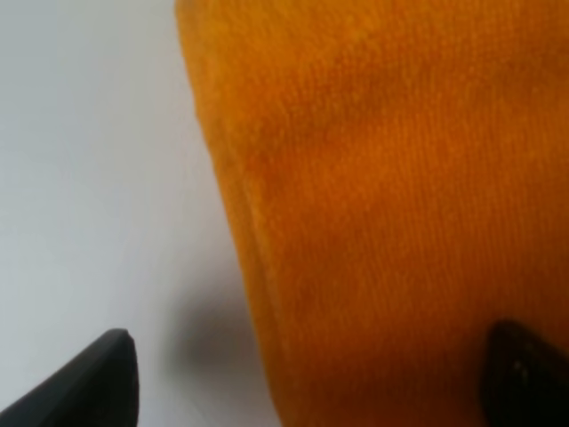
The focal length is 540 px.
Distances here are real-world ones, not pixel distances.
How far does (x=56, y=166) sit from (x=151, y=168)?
2.4 centimetres

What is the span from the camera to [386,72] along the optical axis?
0.115 meters

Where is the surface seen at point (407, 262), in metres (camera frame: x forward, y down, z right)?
(0.119, 0.010, 0.026)

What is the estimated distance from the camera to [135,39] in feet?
0.445

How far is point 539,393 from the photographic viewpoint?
9.8 cm

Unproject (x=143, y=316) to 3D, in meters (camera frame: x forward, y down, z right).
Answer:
(0.139, 0.025, -0.037)

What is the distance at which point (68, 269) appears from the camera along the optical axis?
0.138 m

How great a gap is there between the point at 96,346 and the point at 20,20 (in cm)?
8.4

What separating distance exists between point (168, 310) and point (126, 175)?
0.036 meters

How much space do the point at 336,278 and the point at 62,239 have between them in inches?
2.79

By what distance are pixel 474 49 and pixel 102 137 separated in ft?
0.295

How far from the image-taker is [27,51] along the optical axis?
136 mm

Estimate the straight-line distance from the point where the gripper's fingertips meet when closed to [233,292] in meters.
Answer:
0.025

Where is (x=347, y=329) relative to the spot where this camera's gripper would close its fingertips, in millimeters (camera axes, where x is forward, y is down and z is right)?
(-3, -5, 9)

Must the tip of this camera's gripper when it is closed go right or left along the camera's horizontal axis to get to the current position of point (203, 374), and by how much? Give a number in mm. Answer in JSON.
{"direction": "left", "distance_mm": 26}

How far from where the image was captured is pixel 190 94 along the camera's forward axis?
0.135 m

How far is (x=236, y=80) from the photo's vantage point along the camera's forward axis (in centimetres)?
11.8

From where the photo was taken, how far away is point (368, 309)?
0.120 meters

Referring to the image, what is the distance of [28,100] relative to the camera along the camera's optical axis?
137mm

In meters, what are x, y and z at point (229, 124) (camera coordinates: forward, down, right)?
(0.120, -0.020, -0.013)

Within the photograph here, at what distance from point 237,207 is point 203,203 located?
1.6cm
